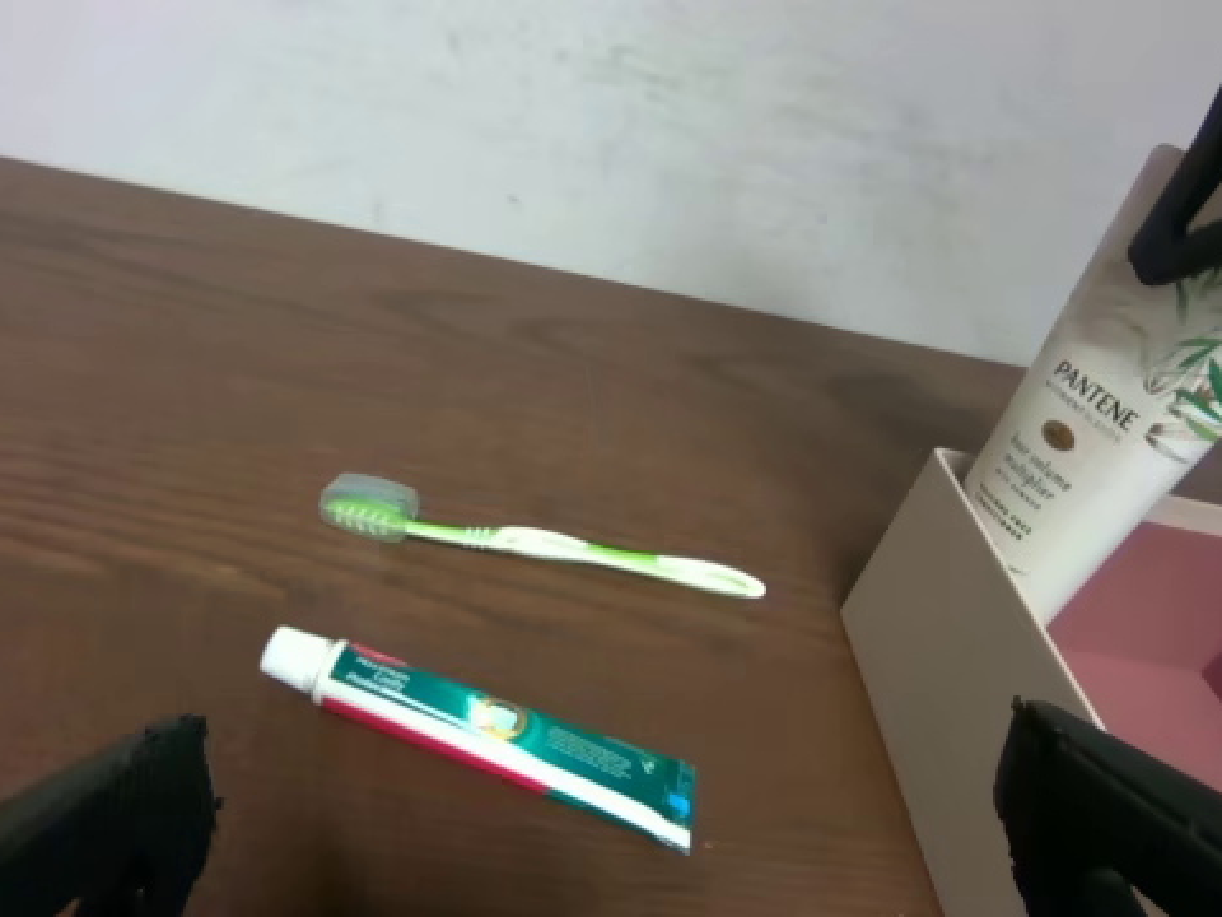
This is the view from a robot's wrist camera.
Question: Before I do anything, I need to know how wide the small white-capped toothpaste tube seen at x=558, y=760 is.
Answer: Approximately 2.0 centimeters

